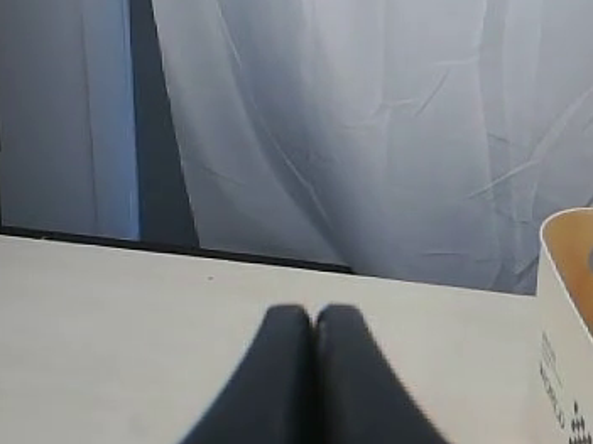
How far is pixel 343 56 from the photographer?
0.840 metres

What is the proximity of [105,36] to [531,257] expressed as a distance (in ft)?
1.957

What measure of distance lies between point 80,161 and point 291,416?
113.9 centimetres

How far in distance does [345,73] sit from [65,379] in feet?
1.353

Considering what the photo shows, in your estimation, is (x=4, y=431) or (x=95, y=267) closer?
(x=4, y=431)

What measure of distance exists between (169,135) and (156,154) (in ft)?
0.131

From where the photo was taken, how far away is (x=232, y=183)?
1.040 meters

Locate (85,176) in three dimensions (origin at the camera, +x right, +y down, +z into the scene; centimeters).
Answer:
(-30.1, -6.6, 119.1)

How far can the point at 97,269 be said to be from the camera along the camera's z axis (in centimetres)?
75.3

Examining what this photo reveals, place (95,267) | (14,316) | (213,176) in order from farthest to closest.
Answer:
(213,176) → (95,267) → (14,316)

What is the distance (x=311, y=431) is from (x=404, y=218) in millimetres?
823

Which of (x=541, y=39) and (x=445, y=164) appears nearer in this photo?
(x=541, y=39)

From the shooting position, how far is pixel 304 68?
34.36 inches

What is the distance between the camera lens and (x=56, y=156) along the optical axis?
118.6 centimetres

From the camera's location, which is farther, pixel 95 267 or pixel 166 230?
pixel 166 230

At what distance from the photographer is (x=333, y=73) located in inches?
33.71

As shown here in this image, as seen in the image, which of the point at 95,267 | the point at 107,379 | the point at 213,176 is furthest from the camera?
the point at 213,176

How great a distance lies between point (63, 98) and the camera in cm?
113.9

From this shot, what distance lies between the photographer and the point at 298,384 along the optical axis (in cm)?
9.5

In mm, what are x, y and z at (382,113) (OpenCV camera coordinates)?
(90, -112, 858)

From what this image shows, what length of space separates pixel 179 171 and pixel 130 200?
139 millimetres

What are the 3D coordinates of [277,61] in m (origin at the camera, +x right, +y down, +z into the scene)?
(-0.020, -0.174, 0.889)

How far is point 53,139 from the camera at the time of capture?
1174 millimetres
